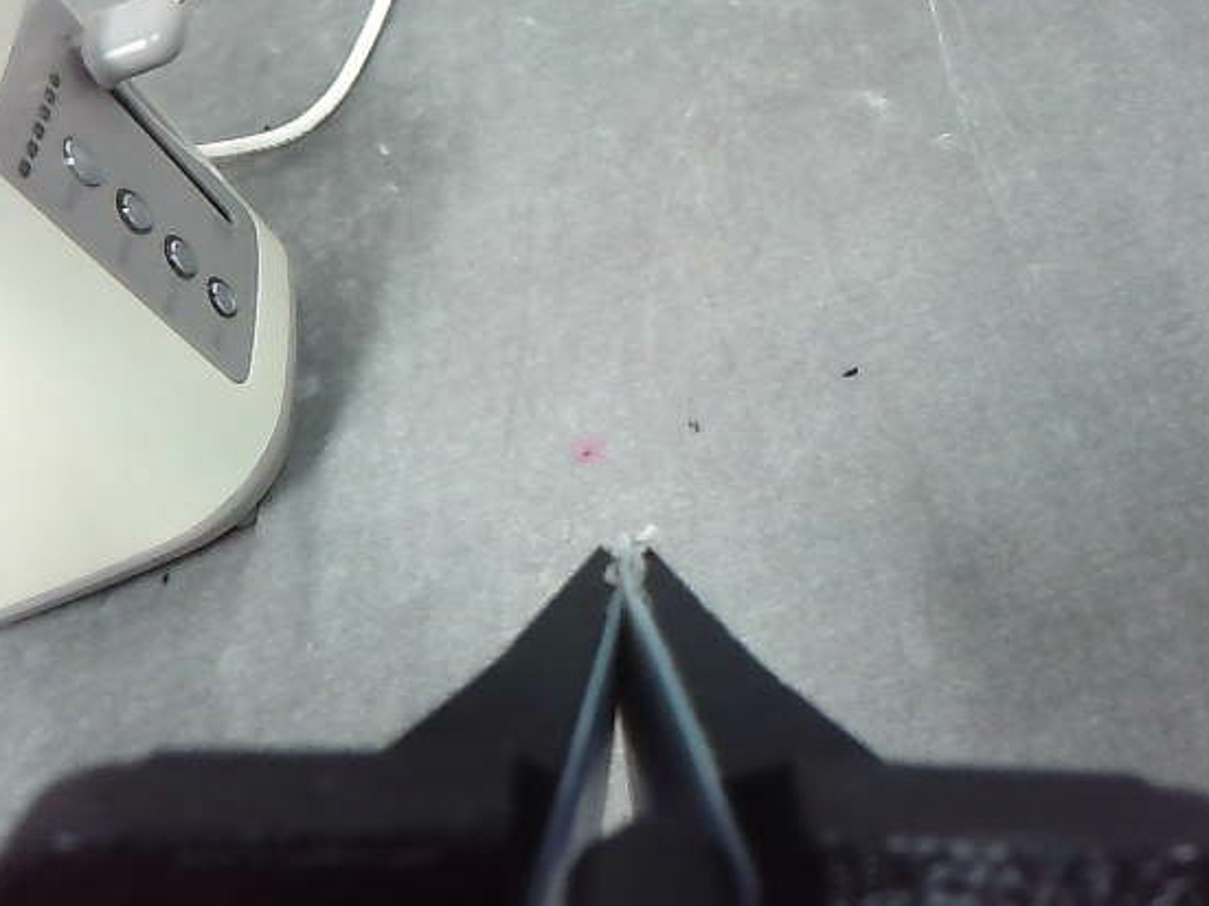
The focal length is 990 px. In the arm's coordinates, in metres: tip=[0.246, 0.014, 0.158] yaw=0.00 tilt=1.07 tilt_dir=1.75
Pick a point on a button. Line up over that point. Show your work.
Button: at (80, 159)
Spot straight below the gripper: (815, 835)
Error right in the picture: about -0.165 m
Error up in the picture: about 0.153 m
Picture right, in the arm's axes = (cos(yaw), sin(yaw)) = (cos(0.00), sin(0.00)) = (1.000, 0.000)
Picture up, in the arm's axes = (-sin(yaw), cos(yaw)) = (0.000, 1.000)
Move = error right * picture right + error up * picture up = -0.165 * (1.000, 0.000) + 0.153 * (0.000, 1.000) = (-0.165, 0.153) m
New position = tip + move = (0.246, 0.014) + (-0.165, 0.153) = (0.081, 0.167) m
Length of the move = sqrt((-0.165)^2 + 0.153^2) = 0.225 m
Lined up already (within 0.02 m)? 0.225 >= 0.02, so no
